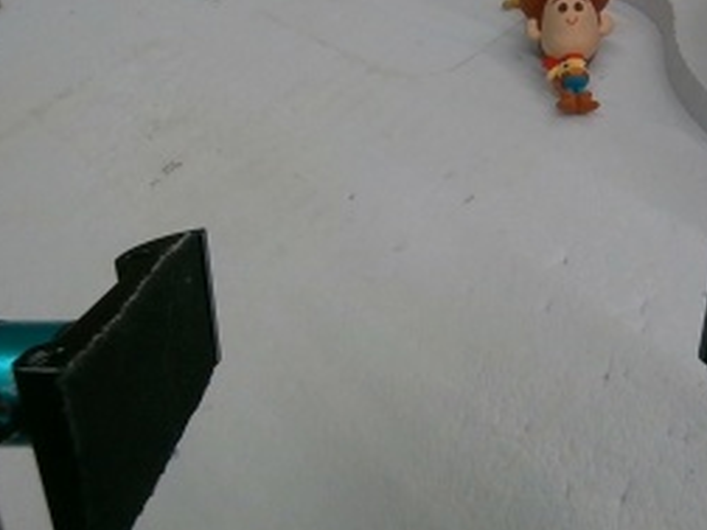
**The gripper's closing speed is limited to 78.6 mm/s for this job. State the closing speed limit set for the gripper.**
The gripper's closing speed limit is 78.6 mm/s.

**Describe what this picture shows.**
A small cowboy toy figure lies on a scuffed white surface near the top right, with a black gripper finger at the lower left and a sliver of another at the right edge.

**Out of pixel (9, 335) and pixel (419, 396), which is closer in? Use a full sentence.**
Of pixel (9, 335) and pixel (419, 396), the shallower in depth is pixel (9, 335).

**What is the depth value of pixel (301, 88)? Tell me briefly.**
The distance from the camera to pixel (301, 88) is 0.277 m.

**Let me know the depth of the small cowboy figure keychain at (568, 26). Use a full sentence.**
The small cowboy figure keychain at (568, 26) has a depth from the camera of 0.240 m.

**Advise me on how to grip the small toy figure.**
Gently, around its body.

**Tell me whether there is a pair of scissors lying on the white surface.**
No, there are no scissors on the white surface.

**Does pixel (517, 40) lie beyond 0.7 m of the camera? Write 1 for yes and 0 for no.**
0

